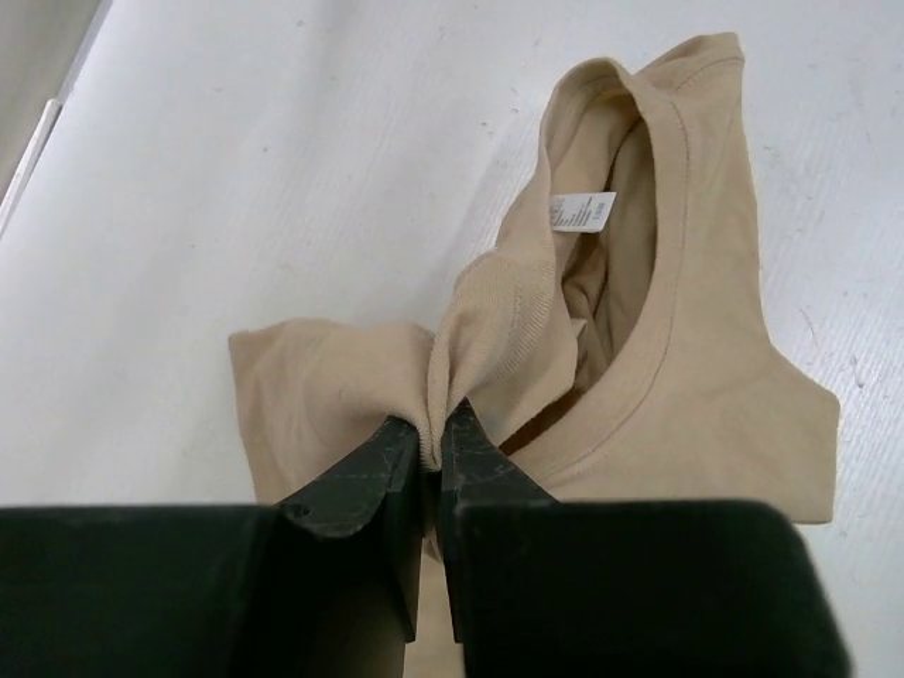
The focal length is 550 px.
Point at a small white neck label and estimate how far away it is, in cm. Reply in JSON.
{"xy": [575, 212], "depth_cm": 26.0}
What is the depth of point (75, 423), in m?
0.352
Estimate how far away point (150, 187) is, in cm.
36.2
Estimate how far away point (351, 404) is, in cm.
13.4
